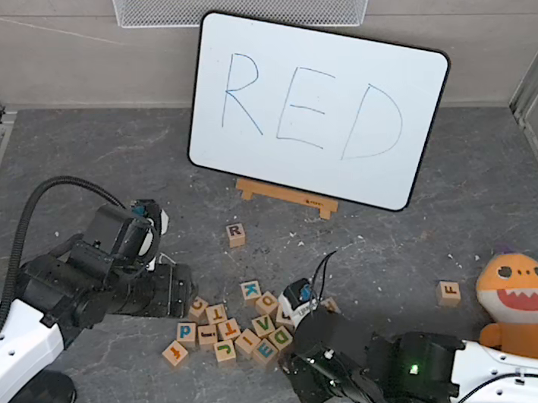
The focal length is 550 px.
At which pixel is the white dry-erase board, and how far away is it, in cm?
(280, 104), 98.1 cm
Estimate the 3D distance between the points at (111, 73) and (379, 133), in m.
0.577
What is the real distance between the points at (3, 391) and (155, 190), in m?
0.639
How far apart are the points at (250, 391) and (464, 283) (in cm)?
41.2
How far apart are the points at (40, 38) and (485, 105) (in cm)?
98.0
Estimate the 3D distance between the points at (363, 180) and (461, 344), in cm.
43.9
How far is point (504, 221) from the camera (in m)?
1.050
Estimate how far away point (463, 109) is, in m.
1.240
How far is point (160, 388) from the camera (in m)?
0.852
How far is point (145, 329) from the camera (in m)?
0.915
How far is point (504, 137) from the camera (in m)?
1.189
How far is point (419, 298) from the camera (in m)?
0.948
